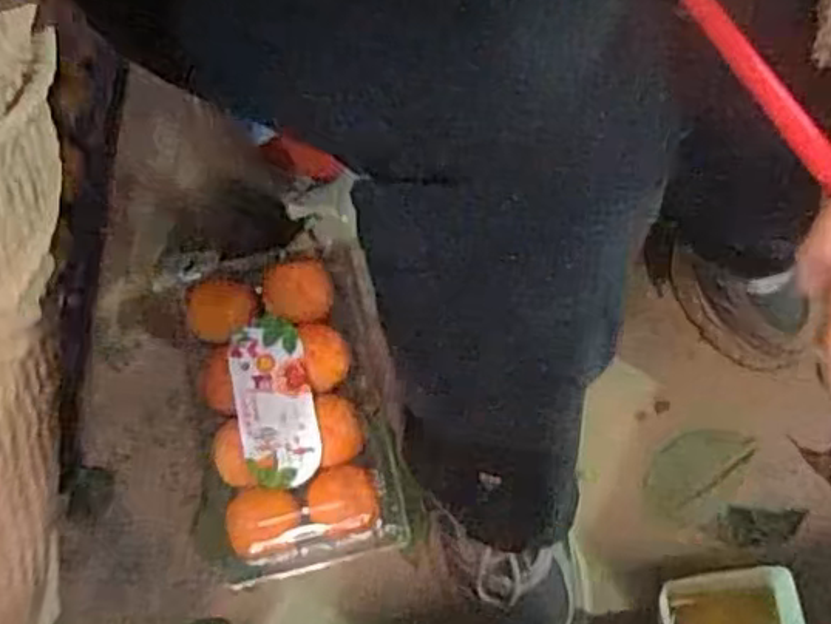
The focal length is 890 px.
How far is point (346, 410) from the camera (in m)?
0.671
